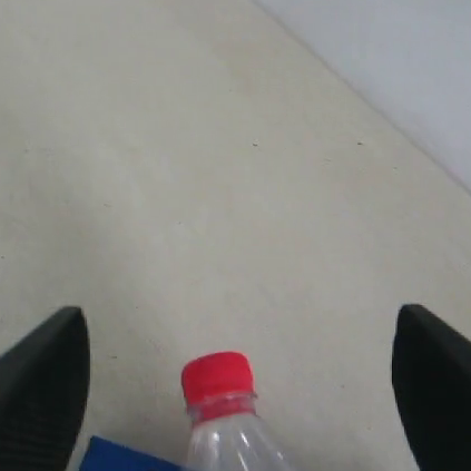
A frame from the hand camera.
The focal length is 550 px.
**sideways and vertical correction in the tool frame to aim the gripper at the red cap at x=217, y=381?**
Left by 1.2 centimeters, then down by 8.9 centimeters.

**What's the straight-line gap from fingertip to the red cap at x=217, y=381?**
13.3 centimeters.

